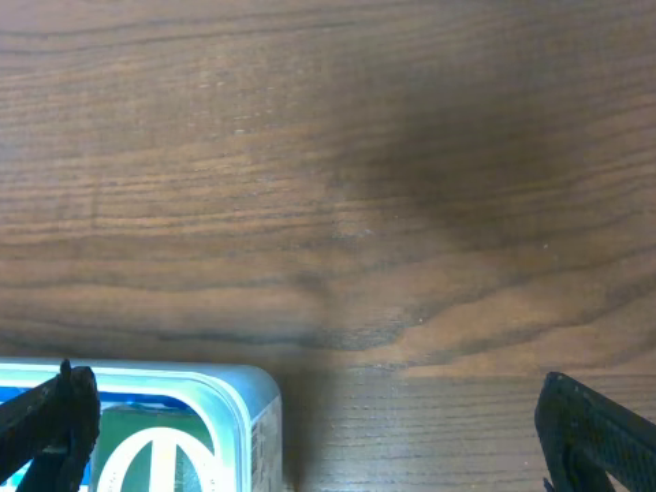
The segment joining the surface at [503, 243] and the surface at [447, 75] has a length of 95mm.
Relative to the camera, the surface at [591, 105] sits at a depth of 226mm.
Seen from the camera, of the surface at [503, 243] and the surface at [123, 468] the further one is the surface at [503, 243].
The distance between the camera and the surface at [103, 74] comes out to 269mm.
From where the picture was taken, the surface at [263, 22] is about 259mm away.
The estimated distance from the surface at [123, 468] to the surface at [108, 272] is 115mm.
